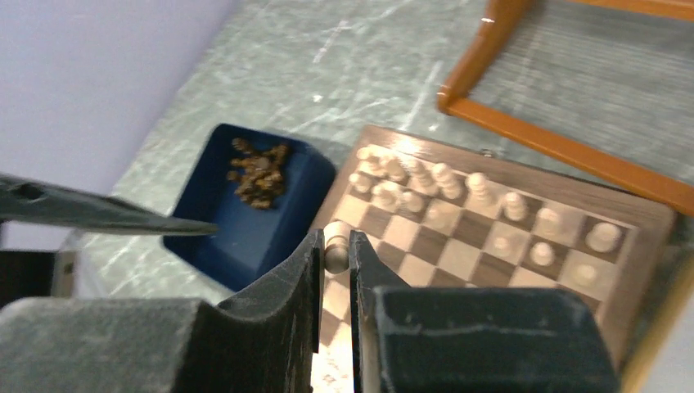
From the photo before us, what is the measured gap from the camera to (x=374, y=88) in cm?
45.9

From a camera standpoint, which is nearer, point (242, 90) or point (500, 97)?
point (500, 97)

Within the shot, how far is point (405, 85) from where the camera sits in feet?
1.439

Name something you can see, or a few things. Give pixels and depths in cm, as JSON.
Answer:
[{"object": "board", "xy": [459, 245], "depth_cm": 32.1}, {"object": "blue tray", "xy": [245, 237], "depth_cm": 47.3}]

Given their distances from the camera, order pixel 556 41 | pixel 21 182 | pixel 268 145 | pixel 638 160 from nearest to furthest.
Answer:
1. pixel 21 182
2. pixel 638 160
3. pixel 556 41
4. pixel 268 145

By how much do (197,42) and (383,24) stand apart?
396mm

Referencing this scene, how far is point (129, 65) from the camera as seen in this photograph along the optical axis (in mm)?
615

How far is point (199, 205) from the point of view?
49.8 cm

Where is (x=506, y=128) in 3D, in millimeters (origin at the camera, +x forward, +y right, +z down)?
(337, 145, -63)

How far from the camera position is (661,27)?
32.6cm

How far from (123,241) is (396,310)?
0.691 meters

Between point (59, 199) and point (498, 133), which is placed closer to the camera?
point (59, 199)

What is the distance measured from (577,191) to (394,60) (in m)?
0.275

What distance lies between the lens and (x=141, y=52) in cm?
61.9

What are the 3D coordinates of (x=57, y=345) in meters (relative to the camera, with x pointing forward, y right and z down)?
(0.032, -0.027, 0.014)

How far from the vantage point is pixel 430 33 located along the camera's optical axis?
44.6 cm

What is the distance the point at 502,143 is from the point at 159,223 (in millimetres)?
316

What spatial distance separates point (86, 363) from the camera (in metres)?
0.031
